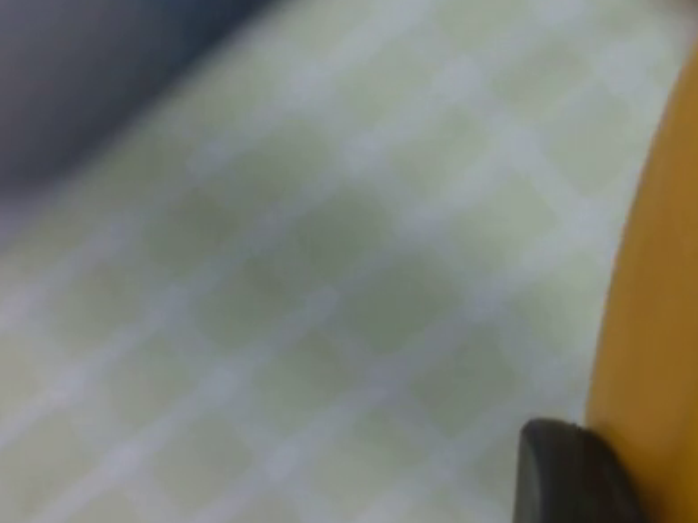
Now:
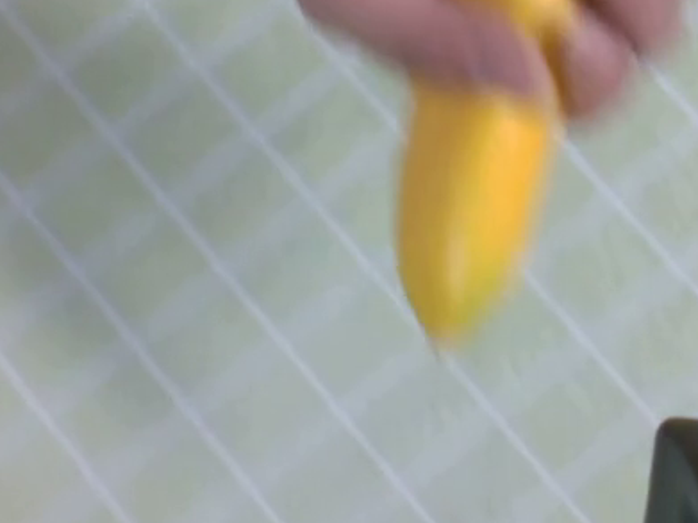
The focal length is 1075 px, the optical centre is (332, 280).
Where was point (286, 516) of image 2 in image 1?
out of view
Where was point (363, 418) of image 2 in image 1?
out of view
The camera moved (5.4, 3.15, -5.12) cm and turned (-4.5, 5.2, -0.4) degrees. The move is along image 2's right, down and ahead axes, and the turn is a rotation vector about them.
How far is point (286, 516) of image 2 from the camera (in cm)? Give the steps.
In image 1: out of view, so can't triangulate
Depth by eye: about 44.9 cm
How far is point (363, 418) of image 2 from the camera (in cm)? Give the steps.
In image 1: out of view, so can't triangulate
Depth by eye: about 45.0 cm
